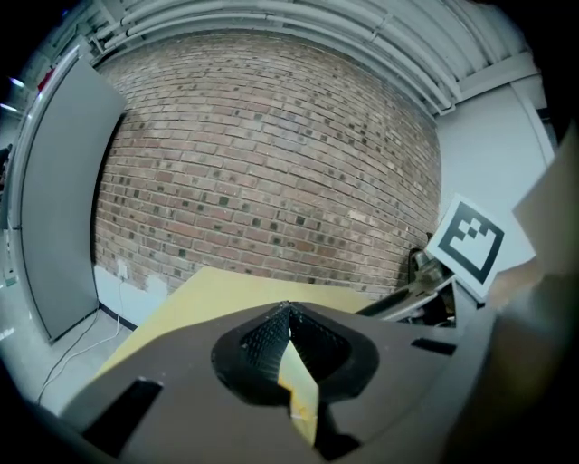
<question>Which is further into the scene, pixel column 202, row 304 or pixel column 375, row 200?
1. pixel column 375, row 200
2. pixel column 202, row 304</question>
<answer>1. pixel column 375, row 200</answer>
<question>What's the range from the camera to pixel column 344, row 242?
1. 34.8 cm
2. 354.6 cm
3. 75.5 cm
4. 163.6 cm</question>
<answer>3. 75.5 cm</answer>
<question>What is the direct line distance between pixel column 235, row 114 and pixel column 376, row 289?
1. 311.3 cm
2. 65.5 cm
3. 142.8 cm</question>
<answer>3. 142.8 cm</answer>
<question>How distant is pixel column 344, row 242 from pixel column 327, row 259?
1. 8.4 cm
2. 14.2 cm</question>
<answer>2. 14.2 cm</answer>
<question>Which is the more faraway one, pixel column 376, row 289 or pixel column 235, row 114?
1. pixel column 376, row 289
2. pixel column 235, row 114</question>
<answer>1. pixel column 376, row 289</answer>
<question>What's the depth to pixel column 327, row 259?
1. 158.1 cm
2. 74.7 cm
3. 708.9 cm
4. 334.8 cm</question>
<answer>2. 74.7 cm</answer>
<question>Find the depth of pixel column 262, row 217.
1. 288.8 cm
2. 176.4 cm
3. 107.8 cm
4. 65.8 cm</question>
<answer>4. 65.8 cm</answer>
